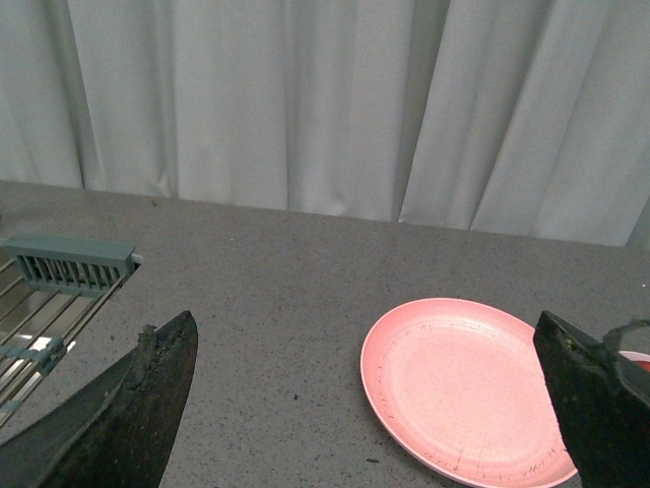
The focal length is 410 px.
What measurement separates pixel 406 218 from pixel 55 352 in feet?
1.82

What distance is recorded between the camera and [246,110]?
25.76 inches

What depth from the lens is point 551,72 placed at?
1.831 feet

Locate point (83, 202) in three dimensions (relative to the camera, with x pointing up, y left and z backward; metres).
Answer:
(0.087, 0.444, -0.744)

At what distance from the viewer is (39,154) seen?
29.90 inches

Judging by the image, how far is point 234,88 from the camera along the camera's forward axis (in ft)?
2.09

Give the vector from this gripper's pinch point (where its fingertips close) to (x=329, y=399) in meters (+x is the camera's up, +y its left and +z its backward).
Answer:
(-0.133, 0.005, -0.310)

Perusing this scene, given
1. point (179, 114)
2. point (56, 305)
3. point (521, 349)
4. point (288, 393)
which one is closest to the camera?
point (288, 393)

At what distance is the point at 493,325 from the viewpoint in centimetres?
48.7

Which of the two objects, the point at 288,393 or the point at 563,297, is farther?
the point at 563,297

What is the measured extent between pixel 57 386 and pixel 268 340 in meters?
0.22

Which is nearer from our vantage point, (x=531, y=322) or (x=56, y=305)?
(x=531, y=322)

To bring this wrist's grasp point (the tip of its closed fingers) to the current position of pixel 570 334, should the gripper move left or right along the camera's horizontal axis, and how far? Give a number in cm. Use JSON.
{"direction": "right", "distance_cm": 4.3}

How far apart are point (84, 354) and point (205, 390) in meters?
0.15

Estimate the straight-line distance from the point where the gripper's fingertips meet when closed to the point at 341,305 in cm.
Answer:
43.5

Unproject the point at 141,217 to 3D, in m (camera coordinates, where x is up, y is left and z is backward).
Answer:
(0.058, 0.320, -0.709)

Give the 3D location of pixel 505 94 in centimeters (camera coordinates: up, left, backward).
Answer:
(23.2, -26.9, -59.8)

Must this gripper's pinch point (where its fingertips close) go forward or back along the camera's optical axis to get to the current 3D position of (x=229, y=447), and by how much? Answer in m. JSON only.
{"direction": "forward", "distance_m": 0.262}

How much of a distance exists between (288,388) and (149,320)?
0.666ft

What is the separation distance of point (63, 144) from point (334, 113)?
511 mm

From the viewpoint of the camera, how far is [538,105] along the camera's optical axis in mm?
584

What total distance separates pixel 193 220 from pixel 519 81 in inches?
22.04

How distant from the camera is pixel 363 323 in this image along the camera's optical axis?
0.51 meters

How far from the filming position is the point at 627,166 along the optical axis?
2.049 feet

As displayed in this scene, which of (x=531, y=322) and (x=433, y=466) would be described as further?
(x=531, y=322)

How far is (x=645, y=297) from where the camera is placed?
0.58 meters

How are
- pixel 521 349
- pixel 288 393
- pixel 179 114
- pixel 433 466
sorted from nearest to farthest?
1. pixel 433 466
2. pixel 288 393
3. pixel 521 349
4. pixel 179 114
